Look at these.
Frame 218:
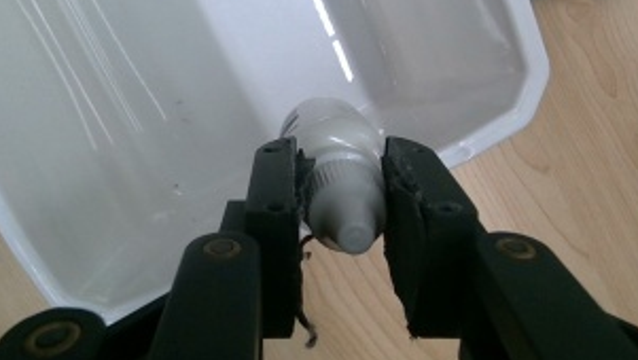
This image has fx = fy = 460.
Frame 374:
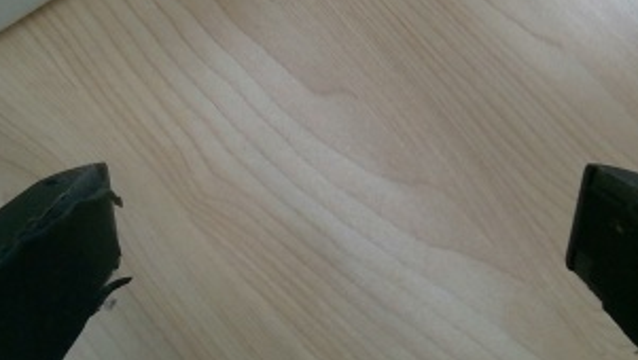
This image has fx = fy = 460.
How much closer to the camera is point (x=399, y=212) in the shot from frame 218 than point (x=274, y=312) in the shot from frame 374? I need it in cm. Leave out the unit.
8.7

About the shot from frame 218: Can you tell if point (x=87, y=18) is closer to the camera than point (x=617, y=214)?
Yes.

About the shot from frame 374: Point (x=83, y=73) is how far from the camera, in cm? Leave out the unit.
17.6

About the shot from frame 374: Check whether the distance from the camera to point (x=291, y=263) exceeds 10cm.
Yes.

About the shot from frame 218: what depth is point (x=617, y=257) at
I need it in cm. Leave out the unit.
30.3

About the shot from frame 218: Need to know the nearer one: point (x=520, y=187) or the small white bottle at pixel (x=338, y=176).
small white bottle at pixel (x=338, y=176)

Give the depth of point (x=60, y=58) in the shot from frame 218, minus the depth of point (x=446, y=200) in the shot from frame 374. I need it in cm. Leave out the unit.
4.8

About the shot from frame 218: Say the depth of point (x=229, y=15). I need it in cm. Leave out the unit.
24.9

